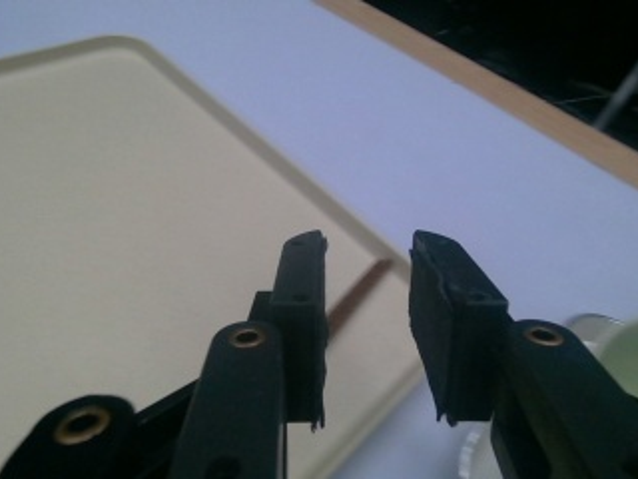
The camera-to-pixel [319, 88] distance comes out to 39 centimetres.
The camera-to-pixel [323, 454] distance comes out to 20 centimetres.
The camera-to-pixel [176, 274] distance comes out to 25 centimetres.
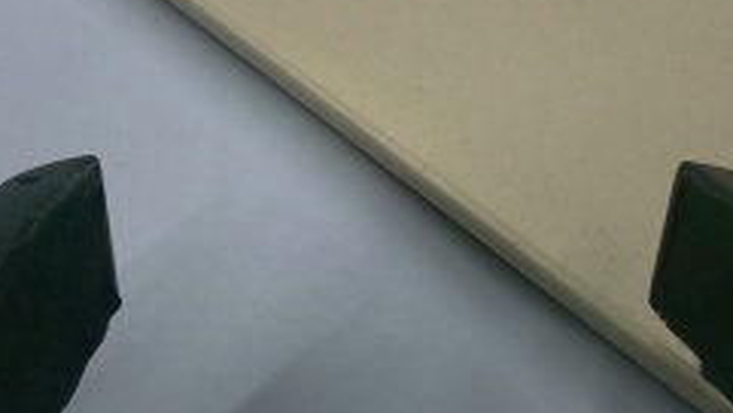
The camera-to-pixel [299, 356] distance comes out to 12 centimetres.
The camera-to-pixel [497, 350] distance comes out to 12 centimetres.
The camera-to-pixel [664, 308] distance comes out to 9 centimetres.
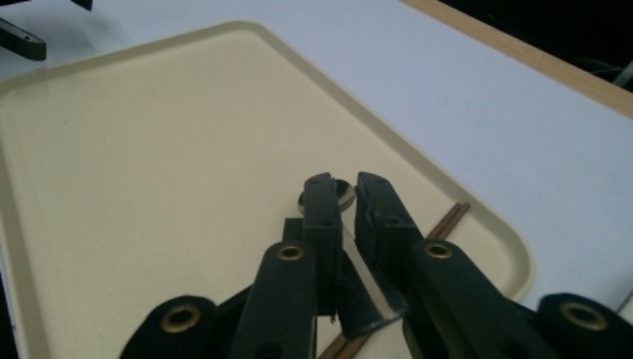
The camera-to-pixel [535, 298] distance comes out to 20 centimetres.
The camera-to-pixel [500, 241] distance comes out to 22 centimetres.
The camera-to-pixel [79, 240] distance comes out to 20 centimetres.
